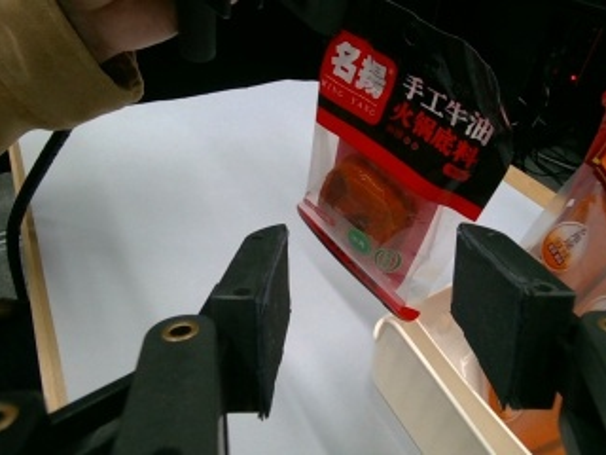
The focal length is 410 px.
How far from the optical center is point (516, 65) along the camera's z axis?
4.887ft

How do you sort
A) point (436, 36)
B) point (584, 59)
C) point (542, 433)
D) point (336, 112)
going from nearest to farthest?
point (436, 36) < point (336, 112) < point (542, 433) < point (584, 59)

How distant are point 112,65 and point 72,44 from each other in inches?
1.55

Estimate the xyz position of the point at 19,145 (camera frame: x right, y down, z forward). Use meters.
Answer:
(-0.339, -0.099, 0.522)

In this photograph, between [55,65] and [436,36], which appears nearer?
[436,36]

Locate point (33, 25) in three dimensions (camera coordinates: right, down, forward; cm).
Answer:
(-16.8, -12.7, 27.1)

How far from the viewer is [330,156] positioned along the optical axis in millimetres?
213

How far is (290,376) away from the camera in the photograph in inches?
12.09

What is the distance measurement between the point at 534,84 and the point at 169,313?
1.835m

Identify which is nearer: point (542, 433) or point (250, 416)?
point (542, 433)

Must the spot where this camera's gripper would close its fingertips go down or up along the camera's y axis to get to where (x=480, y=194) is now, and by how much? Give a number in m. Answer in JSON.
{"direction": "up", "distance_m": 0.020}

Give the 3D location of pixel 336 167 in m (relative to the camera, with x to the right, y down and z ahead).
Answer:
(0.017, -0.031, 0.212)

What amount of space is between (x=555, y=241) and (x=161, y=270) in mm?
321

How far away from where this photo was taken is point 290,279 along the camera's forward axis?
37.7 cm

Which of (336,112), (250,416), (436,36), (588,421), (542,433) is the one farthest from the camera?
(250,416)

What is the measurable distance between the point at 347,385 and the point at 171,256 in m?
0.201

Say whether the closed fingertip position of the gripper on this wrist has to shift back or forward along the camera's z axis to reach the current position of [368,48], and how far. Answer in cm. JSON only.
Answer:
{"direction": "forward", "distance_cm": 6.9}

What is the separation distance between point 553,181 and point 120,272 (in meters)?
1.848

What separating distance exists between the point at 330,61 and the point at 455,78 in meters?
0.066

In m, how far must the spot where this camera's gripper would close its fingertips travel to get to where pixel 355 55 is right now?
0.113

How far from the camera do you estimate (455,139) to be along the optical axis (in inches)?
6.28

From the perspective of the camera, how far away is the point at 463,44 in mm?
149

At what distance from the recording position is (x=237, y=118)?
596mm

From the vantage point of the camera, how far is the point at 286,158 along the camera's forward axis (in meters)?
0.526

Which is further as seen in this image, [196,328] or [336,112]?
[336,112]

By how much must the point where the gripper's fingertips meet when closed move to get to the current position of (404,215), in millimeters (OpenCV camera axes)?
(29, -12, 76)

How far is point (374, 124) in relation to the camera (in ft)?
0.613
